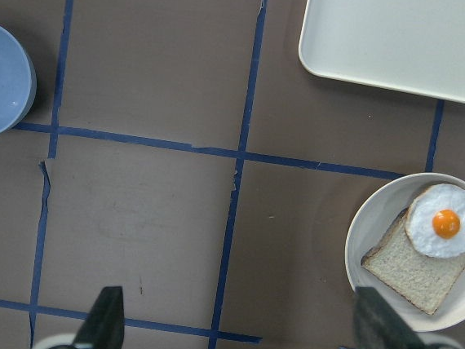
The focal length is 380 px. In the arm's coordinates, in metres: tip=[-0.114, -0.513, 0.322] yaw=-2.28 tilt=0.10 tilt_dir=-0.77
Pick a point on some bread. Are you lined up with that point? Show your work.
Bread: pixel (424, 279)
Going straight down, the gripper lands at: (216, 201)
Offset right in the picture ~ 0.258 m
Offset up in the picture ~ -0.103 m
Picture right, in the arm's axes = (cos(yaw), sin(yaw)) = (cos(-2.28), sin(-2.28)) = (-0.651, -0.759)
Picture up, in the arm's axes = (-sin(yaw), cos(yaw)) = (0.759, -0.651)
Move = offset right * picture right + offset up * picture up = 0.258 * (-0.651, -0.759) + (-0.103) * (0.759, -0.651) = (-0.246, -0.129) m
Target = tip + move = (-0.114, -0.513) + (-0.246, -0.129) = (-0.360, -0.642) m
Distance to move = sqrt((-0.246)**2 + (-0.129)**2) = 0.278 m
Lined up (within 0.02 m)? 0.278 >= 0.02, so no
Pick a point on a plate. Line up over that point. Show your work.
Plate: pixel (382, 207)
Going straight down, the gripper lands at: (216, 201)
Offset right in the picture ~ 0.209 m
Offset up in the picture ~ -0.012 m
Picture right, in the arm's axes = (cos(yaw), sin(yaw)) = (cos(-2.28), sin(-2.28)) = (-0.651, -0.759)
Picture up, in the arm's axes = (-sin(yaw), cos(yaw)) = (0.759, -0.651)
Move = offset right * picture right + offset up * picture up = 0.209 * (-0.651, -0.759) + (-0.012) * (0.759, -0.651) = (-0.145, -0.151) m
Target = tip + move = (-0.114, -0.513) + (-0.145, -0.151) = (-0.259, -0.664) m
Distance to move = sqrt((-0.145)**2 + (-0.151)**2) = 0.209 m
Lined up before the move (within 0.02 m)? 0.209 >= 0.02, so no
